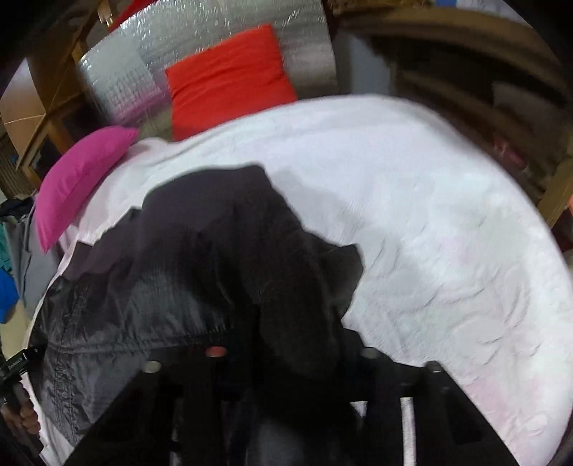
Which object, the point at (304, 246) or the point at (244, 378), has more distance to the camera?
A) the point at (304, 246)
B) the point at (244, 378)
A)
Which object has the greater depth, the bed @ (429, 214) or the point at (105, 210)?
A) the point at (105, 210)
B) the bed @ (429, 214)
A)
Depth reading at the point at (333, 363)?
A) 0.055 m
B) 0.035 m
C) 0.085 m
C)
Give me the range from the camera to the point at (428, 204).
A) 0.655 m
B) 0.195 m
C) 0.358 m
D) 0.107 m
B)
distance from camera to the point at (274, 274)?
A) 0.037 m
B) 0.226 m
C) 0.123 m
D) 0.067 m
C)
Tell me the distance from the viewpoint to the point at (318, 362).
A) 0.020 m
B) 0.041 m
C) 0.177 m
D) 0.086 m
D)
